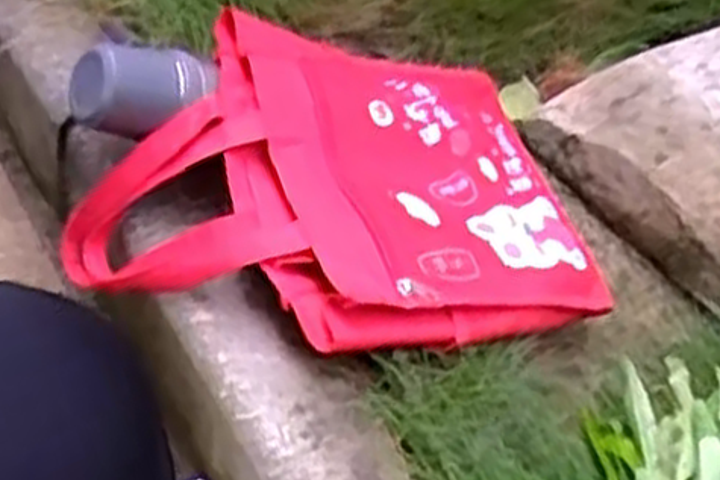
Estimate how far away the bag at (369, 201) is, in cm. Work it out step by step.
Endpoints: (99, 181), (612, 309)
Real size ≈ 39.4 cm
Size in pixels = √((612 − 99)² + (309 − 181)²) = 529 px
Focal length ≈ 1140 px
Depth = focal length × real size ÷ size in pixels = 1140 × 39.4 ÷ 529 = 84.9 cm
